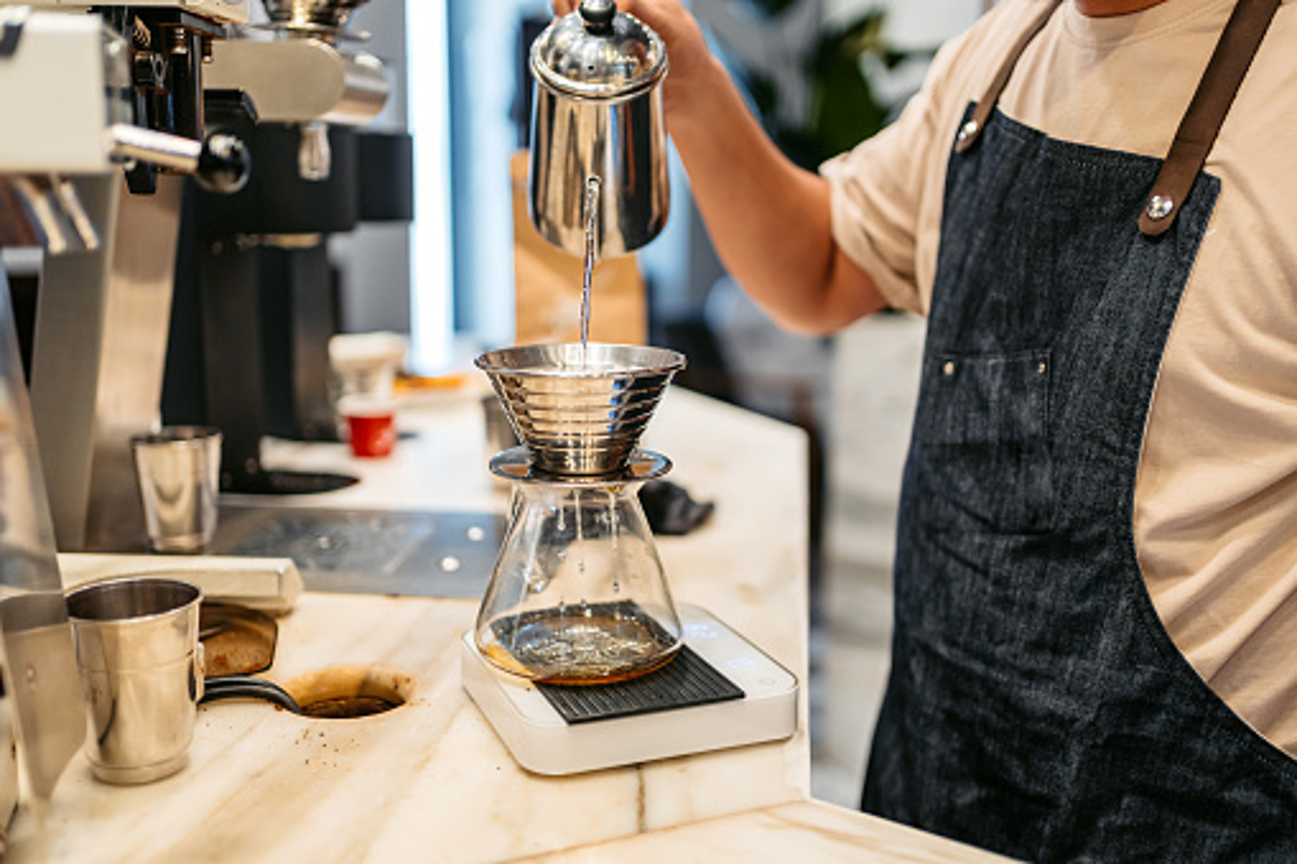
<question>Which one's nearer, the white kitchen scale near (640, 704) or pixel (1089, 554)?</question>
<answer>The white kitchen scale near (640, 704).</answer>
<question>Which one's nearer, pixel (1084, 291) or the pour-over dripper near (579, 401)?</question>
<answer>The pour-over dripper near (579, 401).</answer>
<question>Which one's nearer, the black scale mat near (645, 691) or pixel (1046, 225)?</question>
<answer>The black scale mat near (645, 691).</answer>
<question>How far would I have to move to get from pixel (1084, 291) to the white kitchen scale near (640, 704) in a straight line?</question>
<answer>About 16.3 inches.</answer>
